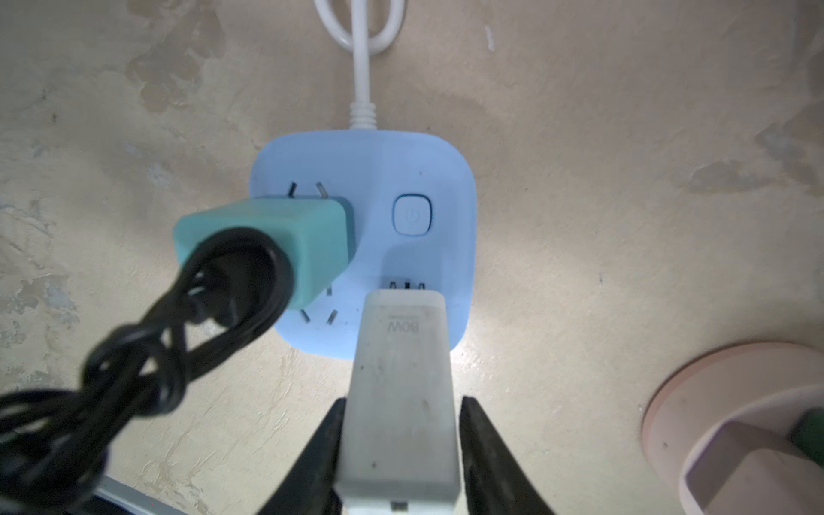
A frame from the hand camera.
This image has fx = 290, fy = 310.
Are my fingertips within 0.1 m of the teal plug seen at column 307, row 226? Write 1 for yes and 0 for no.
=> 1
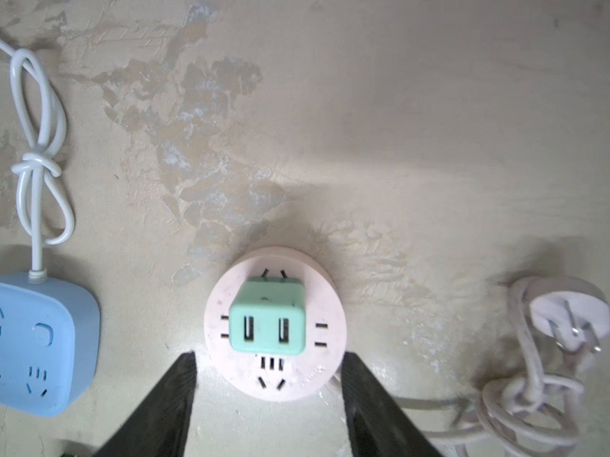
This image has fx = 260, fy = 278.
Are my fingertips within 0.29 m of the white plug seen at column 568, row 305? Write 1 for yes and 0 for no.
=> 1
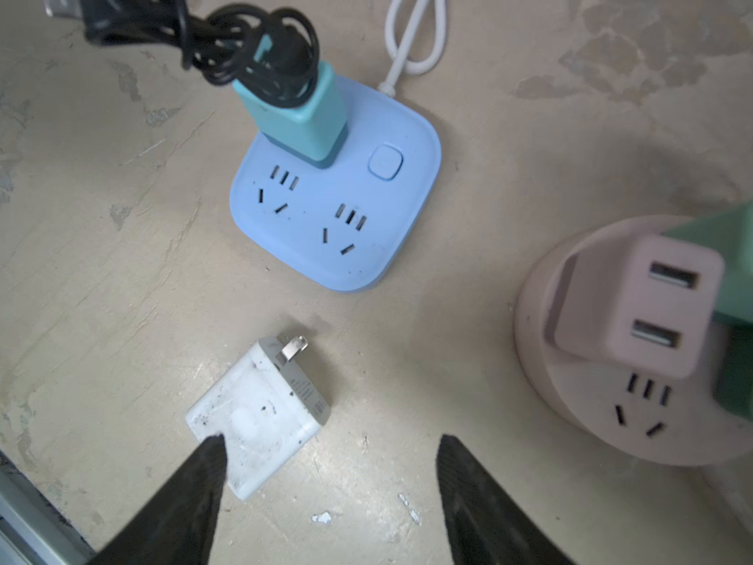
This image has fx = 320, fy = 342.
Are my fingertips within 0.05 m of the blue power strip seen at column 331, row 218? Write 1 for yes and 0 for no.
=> 0
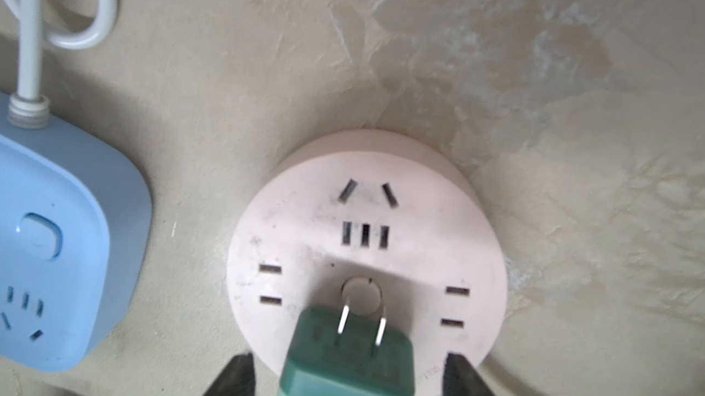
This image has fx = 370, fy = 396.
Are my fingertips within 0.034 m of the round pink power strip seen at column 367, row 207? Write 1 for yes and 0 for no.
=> 0
